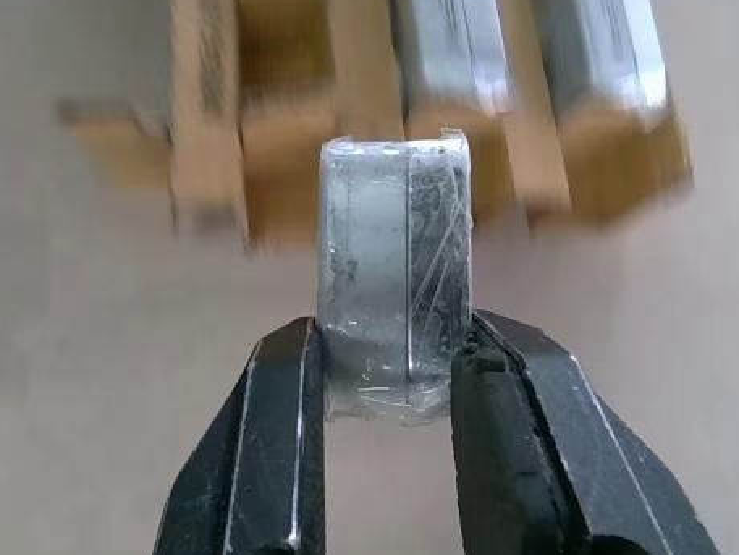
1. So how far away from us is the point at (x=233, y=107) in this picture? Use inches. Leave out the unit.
6.5
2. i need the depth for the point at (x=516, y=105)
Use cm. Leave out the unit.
17.5
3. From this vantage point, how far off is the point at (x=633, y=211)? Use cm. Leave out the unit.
18.1
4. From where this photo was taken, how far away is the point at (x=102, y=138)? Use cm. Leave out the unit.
15.1
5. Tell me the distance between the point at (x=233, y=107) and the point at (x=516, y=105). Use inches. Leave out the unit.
2.9
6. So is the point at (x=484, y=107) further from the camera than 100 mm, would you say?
yes
